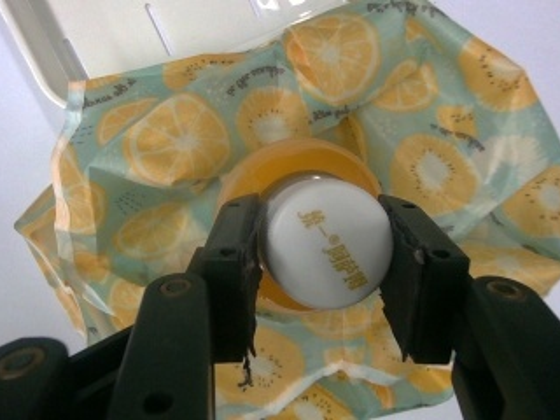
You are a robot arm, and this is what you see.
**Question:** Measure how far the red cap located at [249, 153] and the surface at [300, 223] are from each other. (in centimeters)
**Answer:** Not visible

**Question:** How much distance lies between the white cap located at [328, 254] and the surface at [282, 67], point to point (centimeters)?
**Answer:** About 13.2 centimeters

